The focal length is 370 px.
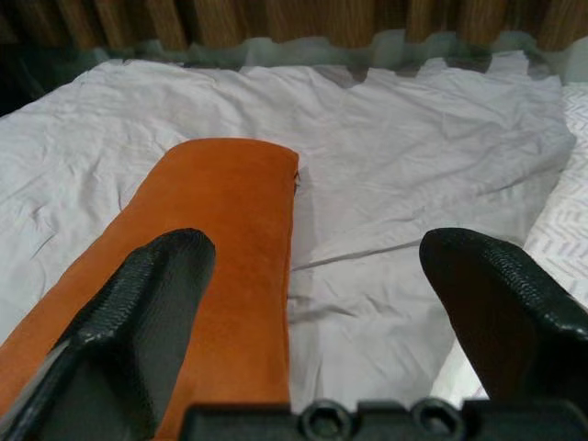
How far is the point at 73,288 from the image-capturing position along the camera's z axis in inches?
12.46

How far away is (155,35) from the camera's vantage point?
41.94 inches

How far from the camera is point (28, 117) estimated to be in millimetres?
917

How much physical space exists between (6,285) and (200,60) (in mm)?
793

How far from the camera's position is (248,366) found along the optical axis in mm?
262

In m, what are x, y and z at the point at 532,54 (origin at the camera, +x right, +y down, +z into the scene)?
(0.512, -0.356, 0.803)

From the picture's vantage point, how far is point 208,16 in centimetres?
92.8

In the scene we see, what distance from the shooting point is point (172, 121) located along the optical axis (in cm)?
82.6

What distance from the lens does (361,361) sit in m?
0.33

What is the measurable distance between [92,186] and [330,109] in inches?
19.45

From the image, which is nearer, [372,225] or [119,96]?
[372,225]

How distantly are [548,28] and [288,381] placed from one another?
82.8cm

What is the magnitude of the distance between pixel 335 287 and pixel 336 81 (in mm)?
642

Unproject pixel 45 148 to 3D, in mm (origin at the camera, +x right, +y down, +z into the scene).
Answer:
(-534, -148, 781)

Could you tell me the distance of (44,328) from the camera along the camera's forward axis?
282mm

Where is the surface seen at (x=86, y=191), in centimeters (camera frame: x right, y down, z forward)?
(-36.8, -4.7, 64.7)

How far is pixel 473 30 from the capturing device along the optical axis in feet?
2.50

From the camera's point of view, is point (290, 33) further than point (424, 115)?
Yes

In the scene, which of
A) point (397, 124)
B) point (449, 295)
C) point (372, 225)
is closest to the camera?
point (449, 295)

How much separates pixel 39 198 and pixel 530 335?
2.484 feet

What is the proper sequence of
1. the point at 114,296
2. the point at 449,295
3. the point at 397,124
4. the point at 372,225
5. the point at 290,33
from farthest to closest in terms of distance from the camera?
1. the point at 290,33
2. the point at 397,124
3. the point at 372,225
4. the point at 449,295
5. the point at 114,296

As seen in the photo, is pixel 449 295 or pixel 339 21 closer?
pixel 449 295

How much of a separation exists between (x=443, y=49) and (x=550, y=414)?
969 mm
